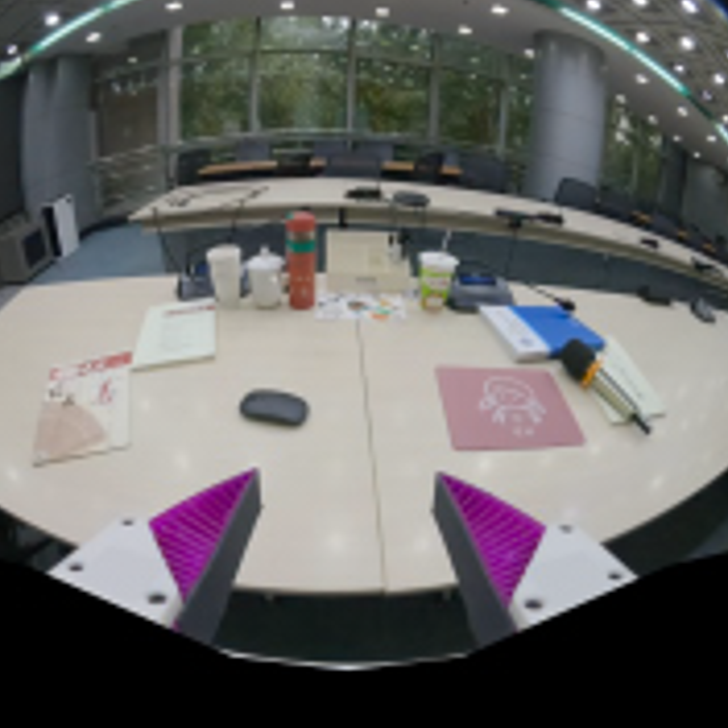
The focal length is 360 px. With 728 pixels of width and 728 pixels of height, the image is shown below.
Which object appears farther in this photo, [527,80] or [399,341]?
[527,80]

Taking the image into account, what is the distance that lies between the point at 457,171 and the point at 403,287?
10.770 ft

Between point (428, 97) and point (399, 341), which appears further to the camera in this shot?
point (428, 97)

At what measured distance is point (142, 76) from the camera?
307.8 cm

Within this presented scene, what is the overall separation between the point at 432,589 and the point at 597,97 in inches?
192.87

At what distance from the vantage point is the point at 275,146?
4.486m

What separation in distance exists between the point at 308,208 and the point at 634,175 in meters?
6.779

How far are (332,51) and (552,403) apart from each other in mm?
5478

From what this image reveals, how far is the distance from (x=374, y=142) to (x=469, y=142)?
5.413 ft

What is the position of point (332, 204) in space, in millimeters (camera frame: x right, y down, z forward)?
(-160, -844, 1791)

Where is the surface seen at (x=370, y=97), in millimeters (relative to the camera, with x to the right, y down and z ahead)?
(139, -3906, 4269)

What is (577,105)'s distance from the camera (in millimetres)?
2759

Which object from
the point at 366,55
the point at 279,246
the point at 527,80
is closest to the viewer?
the point at 279,246

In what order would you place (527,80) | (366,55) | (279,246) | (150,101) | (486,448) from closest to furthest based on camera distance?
(486,448) < (279,246) < (150,101) < (366,55) < (527,80)

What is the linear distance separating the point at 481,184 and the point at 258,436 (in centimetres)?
345.2

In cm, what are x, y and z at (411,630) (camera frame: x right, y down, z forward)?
(16.0, 84.5, 89.7)

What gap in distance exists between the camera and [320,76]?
12.858 ft

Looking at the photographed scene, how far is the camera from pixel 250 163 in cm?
350.1

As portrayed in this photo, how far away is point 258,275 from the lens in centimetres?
77.0

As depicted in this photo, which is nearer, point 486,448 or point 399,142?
point 486,448

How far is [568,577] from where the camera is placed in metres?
0.073

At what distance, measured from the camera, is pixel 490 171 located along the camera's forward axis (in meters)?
3.039

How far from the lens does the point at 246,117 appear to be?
409.6 cm
